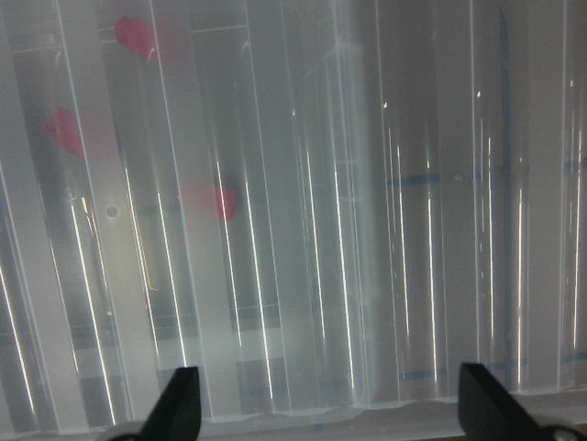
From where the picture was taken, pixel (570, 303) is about 13in away.
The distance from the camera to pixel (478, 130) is 12in.
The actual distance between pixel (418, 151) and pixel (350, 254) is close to 4in.
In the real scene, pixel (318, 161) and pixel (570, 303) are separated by 9in, point to point.
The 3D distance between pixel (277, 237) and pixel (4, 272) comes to 8in.
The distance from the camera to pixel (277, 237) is 13in.
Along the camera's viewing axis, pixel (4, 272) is 13in out.
